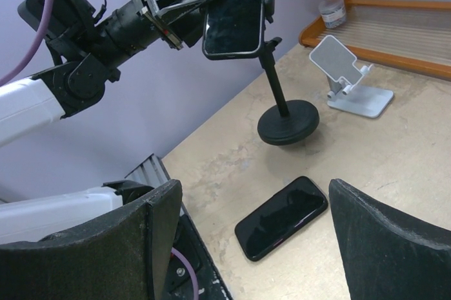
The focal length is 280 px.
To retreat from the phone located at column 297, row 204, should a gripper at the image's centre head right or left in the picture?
left
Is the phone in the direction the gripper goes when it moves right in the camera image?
yes
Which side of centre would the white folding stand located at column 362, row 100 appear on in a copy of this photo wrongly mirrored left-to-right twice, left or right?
right
